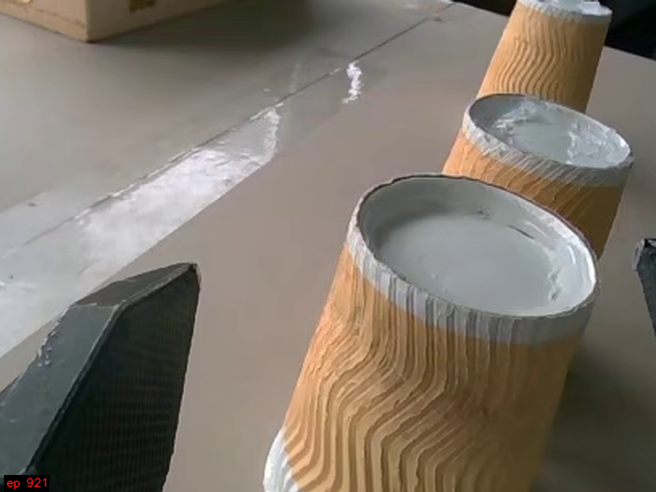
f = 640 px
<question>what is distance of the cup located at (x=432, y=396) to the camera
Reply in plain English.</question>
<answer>Maybe 124 mm.</answer>
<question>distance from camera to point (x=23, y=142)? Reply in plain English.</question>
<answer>310 mm or so.</answer>
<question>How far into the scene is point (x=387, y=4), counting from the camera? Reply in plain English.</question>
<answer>618 mm or so.</answer>
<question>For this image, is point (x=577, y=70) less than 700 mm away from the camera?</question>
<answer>yes</answer>
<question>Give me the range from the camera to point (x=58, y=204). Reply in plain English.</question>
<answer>Roughly 274 mm.</answer>
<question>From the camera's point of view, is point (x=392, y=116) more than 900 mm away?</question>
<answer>no</answer>
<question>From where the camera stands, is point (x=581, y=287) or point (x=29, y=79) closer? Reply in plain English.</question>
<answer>Point (x=581, y=287), by the look of it.</answer>
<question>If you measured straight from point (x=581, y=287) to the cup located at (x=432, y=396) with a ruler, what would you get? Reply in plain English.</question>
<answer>38 mm</answer>
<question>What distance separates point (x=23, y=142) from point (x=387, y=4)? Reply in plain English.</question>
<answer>Around 414 mm, point to point.</answer>
